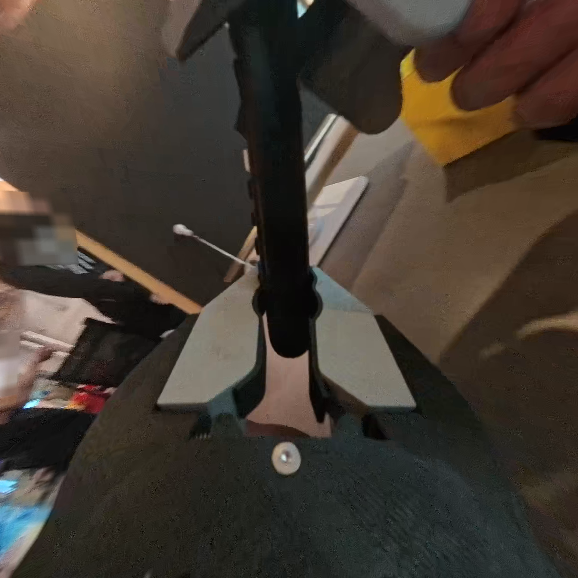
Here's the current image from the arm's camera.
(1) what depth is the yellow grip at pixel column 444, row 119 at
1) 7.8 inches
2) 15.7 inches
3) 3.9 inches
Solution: 1
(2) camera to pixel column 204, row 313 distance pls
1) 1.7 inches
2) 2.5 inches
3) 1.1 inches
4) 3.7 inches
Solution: 4
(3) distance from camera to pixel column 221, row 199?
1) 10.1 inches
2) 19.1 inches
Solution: 1
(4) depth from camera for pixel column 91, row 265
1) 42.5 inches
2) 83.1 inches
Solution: 1
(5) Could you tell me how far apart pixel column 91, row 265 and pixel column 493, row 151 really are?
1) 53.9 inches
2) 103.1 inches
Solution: 1
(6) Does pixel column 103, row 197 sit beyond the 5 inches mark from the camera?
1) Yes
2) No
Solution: 1
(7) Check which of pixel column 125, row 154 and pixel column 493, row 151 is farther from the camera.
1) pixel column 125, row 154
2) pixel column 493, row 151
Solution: 1
